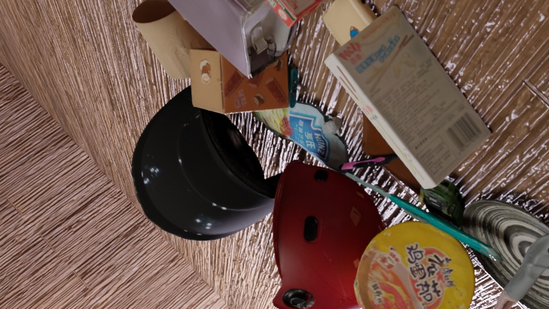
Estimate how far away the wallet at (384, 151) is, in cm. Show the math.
Opposite edges: (362, 119), (419, 191)
Physical span ≈ 10.5 cm
Span in the image = √((419 − 362)² + (191 − 119)²) = 92 px
Focal length ≈ 690 px
Distance = focal length × physical span ÷ span in the image = 690 × 10.5 ÷ 92 = 78.8 cm
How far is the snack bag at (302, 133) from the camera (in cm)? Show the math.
Opposite edges: (253, 111), (342, 166)
Physical span ≈ 14.4 cm
Span in the image = √((342 − 253)² + (166 − 111)²) = 105 px
Distance = focal length × physical span ÷ span in the image = 690 × 14.4 ÷ 105 = 94.6 cm
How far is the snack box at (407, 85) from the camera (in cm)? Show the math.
Opposite edges: (358, 32), (460, 163)
Physical span ≈ 15.7 cm
Span in the image = √((460 − 358)² + (163 − 32)²) = 166 px
Distance = focal length × physical span ÷ span in the image = 690 × 15.7 ÷ 166 = 65.3 cm
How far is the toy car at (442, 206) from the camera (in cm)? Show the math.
Opposite edges: (448, 179), (448, 221)
Physical span ≈ 4.9 cm
Span in the image = 221 − 179 = 42 px
Distance = focal length × physical span ÷ span in the image = 690 × 4.9 ÷ 42 = 80.5 cm
